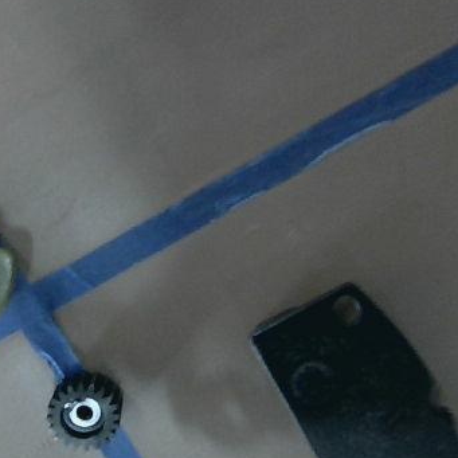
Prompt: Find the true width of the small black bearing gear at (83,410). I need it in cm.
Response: 2.1

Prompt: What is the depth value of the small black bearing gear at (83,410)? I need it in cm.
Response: 18.4

